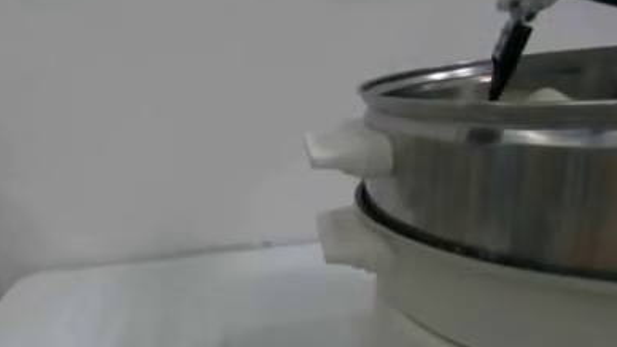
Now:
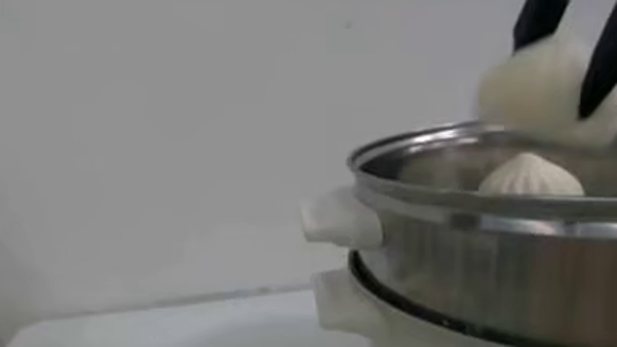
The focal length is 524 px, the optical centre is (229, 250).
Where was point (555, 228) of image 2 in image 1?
[582, 138]
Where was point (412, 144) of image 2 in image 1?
[426, 81]
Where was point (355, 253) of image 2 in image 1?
[363, 189]
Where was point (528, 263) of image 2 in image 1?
[550, 179]
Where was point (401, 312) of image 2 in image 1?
[410, 241]
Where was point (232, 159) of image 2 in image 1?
[236, 107]
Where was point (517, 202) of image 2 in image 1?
[542, 111]
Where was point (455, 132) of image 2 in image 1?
[471, 71]
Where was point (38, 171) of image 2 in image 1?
[36, 115]
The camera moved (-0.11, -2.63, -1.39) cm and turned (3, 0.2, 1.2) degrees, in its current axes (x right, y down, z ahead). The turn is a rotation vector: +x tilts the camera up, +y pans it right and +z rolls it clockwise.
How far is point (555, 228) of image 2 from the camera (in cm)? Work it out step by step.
Match in image 1: (582, 138)
Lens distortion: small
Without the rotation = (582, 138) rotated by (-3, -0.2, -1.2) degrees = (574, 159)
Parallax in y = 159 - 228 = -69 px
Pixels from centre = 159 - 250 = -91 px
Depth = (focal length * move down - pixels from centre * move ahead) / parallax = (524 * (-2.63) - (-91) * (-1.39)) / (-69) = (-1378.12 - 126.49) / (-69) = -1504.61 / (-69) = 21.8 cm
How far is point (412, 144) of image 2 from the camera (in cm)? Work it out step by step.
Match in image 1: (426, 81)
Lens distortion: small
Without the rotation = (426, 81) rotated by (-3, -0.2, -1.2) degrees = (418, 107)
Parallax in y = 107 - 144 = -37 px
Pixels from centre = 107 - 250 = -143 px
Depth = (focal length * move down - pixels from centre * move ahead) / parallax = (524 * (-2.63) - (-143) * (-1.39)) / (-37) = (-1378.12 - 198.77) / (-37) = -1576.89 / (-37) = 42.6 cm
